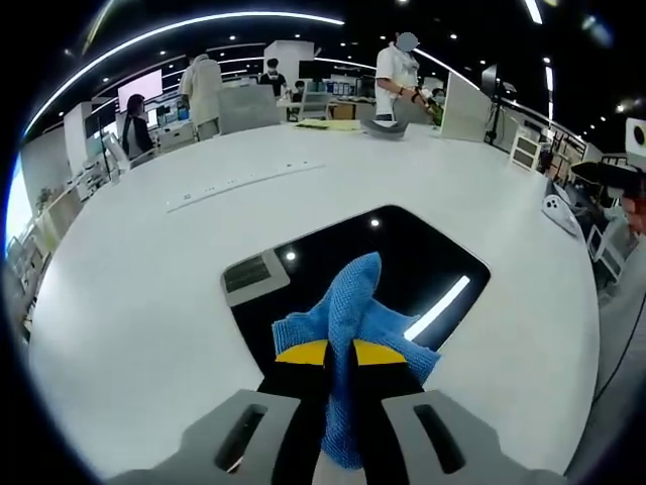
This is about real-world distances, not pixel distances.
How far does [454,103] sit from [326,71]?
11.682 feet

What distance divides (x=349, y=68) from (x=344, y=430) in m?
6.714

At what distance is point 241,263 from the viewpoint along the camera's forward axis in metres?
0.183

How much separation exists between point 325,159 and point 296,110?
323.9 centimetres

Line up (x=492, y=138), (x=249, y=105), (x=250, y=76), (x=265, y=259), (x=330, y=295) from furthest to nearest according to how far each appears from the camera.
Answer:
1. (x=250, y=76)
2. (x=492, y=138)
3. (x=249, y=105)
4. (x=265, y=259)
5. (x=330, y=295)

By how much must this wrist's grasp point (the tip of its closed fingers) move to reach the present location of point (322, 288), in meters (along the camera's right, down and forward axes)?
(-0.007, -0.018, 0.043)

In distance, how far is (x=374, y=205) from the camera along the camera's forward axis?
279 millimetres

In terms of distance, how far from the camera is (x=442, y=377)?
0.114 metres

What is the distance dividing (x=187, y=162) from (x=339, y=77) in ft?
19.571

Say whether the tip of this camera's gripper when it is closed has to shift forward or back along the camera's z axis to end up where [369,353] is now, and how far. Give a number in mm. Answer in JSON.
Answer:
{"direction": "back", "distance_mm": 35}

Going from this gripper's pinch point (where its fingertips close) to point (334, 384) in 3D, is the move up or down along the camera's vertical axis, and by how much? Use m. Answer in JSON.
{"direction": "down", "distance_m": 0.020}

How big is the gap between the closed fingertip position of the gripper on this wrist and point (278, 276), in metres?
0.072

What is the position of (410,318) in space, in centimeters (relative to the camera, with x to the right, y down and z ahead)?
(5.4, 5.1, 13.9)

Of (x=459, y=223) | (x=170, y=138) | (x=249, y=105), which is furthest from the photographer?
(x=170, y=138)

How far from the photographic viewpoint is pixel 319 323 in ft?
0.399

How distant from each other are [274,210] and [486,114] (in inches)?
62.29

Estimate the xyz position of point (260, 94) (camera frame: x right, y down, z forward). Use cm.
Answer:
(-53.5, -111.4, 119.5)

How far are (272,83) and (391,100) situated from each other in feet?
10.357

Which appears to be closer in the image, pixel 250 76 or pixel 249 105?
pixel 249 105

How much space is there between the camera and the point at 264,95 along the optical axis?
121.8 cm

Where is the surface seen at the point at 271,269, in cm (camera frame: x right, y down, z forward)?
(-5.5, 1.9, 17.9)

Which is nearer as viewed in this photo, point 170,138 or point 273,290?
point 273,290

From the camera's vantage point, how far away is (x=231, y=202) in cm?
27.7

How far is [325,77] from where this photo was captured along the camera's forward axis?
10.244 feet

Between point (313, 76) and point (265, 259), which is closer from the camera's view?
point (265, 259)

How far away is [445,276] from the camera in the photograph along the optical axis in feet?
0.590

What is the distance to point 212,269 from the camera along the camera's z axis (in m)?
0.181
